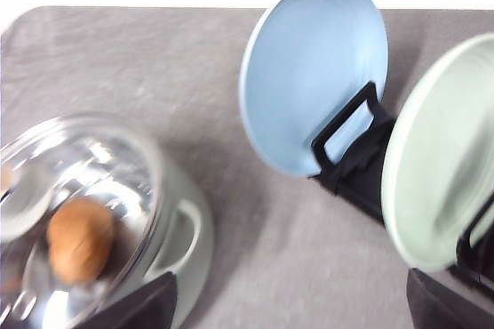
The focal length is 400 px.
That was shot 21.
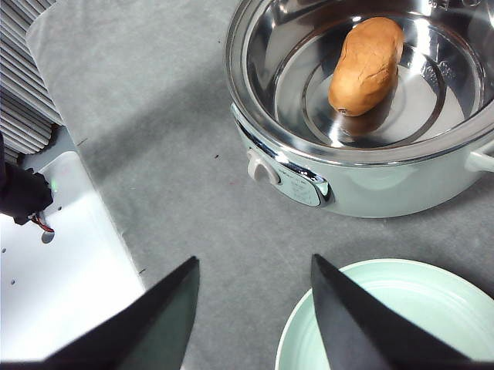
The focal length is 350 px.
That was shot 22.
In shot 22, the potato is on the right.
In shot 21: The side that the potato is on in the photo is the left.
